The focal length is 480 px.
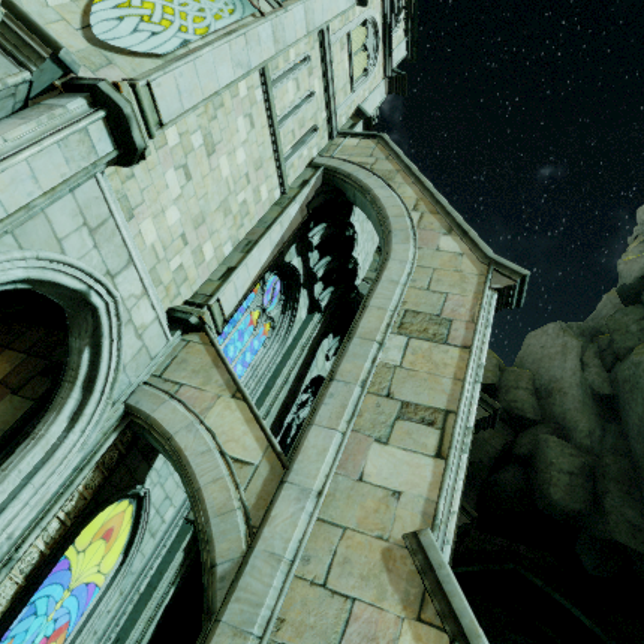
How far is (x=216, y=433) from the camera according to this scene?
290 inches

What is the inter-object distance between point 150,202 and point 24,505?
187 inches

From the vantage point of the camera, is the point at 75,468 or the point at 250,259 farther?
the point at 250,259

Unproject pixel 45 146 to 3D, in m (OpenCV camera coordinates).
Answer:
(-3.17, -2.04, 5.49)

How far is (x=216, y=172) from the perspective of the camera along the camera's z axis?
9.62 m

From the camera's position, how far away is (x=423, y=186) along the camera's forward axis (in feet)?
38.9

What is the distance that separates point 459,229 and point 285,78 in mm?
5672

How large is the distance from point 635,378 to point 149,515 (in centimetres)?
1521

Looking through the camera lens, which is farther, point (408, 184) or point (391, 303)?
point (408, 184)

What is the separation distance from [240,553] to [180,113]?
6444 millimetres

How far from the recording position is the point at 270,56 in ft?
31.5

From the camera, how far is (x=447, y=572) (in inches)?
217

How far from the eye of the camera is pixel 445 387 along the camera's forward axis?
7446 millimetres

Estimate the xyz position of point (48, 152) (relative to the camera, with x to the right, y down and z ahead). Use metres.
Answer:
(-3.19, -2.00, 5.58)

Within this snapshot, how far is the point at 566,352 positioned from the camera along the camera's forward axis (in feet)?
63.2

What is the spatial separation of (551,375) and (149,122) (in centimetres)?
1752

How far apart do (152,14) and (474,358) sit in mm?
7734

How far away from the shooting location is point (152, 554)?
1025 centimetres

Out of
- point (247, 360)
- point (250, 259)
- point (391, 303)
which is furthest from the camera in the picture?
point (247, 360)

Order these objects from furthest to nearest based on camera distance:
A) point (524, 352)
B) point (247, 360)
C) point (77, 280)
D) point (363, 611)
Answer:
point (524, 352) → point (247, 360) → point (77, 280) → point (363, 611)

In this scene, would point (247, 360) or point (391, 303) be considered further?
point (247, 360)

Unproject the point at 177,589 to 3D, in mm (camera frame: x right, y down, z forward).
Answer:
(-2932, 5417, 10428)

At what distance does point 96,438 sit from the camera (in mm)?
7547
